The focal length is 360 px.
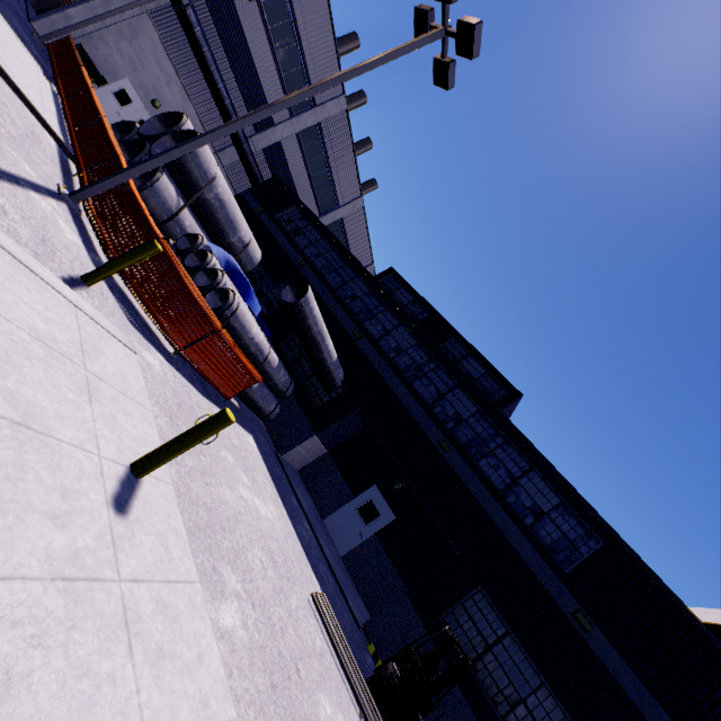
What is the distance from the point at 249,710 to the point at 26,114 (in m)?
12.3

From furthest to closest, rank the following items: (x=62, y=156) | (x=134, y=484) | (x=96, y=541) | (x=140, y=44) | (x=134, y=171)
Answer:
(x=140, y=44), (x=62, y=156), (x=134, y=171), (x=134, y=484), (x=96, y=541)

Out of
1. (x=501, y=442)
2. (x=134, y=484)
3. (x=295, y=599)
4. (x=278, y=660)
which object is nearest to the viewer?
(x=134, y=484)

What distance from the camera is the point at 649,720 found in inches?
342

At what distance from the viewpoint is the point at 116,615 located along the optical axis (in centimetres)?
275

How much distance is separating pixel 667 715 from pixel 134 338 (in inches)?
583

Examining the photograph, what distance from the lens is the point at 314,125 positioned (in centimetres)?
2630

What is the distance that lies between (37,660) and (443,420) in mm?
12573

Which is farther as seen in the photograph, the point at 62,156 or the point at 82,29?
the point at 82,29

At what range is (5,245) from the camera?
4.13 meters

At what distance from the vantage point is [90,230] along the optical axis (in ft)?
26.0

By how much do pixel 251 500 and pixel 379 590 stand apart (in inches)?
301

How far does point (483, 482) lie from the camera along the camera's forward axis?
12.1 m

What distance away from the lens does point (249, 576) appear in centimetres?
562

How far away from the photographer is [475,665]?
982 centimetres

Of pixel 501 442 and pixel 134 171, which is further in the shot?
pixel 501 442

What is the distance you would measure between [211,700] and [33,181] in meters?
8.33

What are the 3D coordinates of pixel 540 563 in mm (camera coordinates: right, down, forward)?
(5319, 6020, 10672)

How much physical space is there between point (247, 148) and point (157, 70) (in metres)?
5.70

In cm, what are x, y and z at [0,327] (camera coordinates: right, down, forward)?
(-334, -31, 335)

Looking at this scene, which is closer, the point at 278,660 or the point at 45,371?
the point at 45,371

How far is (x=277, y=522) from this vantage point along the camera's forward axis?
8.68 m

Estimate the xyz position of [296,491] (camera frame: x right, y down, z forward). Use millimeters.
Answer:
(-2228, 4593, 12617)
